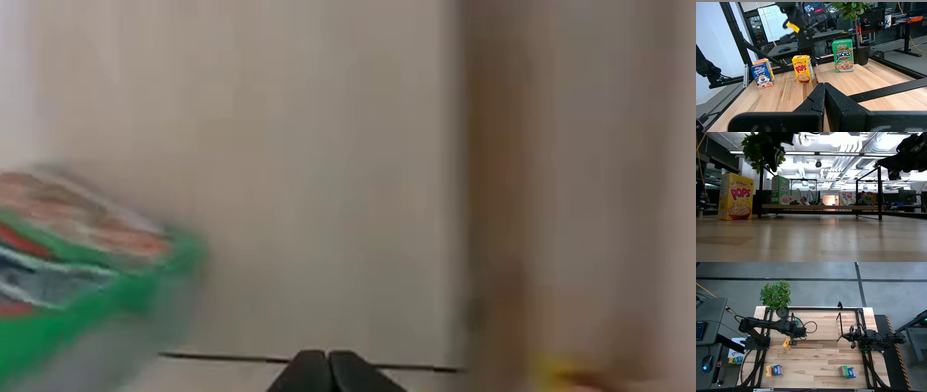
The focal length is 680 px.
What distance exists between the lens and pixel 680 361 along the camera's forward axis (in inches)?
9.85

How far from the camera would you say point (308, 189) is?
0.221 metres

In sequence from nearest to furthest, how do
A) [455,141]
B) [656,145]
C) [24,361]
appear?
[24,361]
[455,141]
[656,145]

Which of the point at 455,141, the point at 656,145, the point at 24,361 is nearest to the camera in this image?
the point at 24,361

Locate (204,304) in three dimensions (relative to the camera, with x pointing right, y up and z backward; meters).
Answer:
(-0.051, -0.039, -0.235)

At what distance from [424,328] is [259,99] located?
0.298ft

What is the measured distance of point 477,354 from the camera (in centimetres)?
26.5

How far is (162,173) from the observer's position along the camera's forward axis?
231 millimetres

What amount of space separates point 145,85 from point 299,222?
7.0cm

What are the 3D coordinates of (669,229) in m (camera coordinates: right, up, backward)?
(0.109, -0.012, -0.245)

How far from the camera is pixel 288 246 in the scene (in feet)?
0.741

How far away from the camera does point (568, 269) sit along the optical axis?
25.4 cm

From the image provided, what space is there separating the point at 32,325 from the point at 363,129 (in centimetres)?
11.4

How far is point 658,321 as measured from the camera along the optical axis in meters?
0.250

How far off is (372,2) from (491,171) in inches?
3.12

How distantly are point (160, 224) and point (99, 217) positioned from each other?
0.022 m

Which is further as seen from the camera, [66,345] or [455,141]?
[455,141]

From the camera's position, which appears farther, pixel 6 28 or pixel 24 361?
pixel 6 28

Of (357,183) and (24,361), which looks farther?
(357,183)

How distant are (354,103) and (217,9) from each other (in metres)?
0.054

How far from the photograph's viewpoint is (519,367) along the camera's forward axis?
0.262 m

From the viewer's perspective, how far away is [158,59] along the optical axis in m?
0.225

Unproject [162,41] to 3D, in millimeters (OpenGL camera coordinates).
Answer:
(-61, 51, -224)
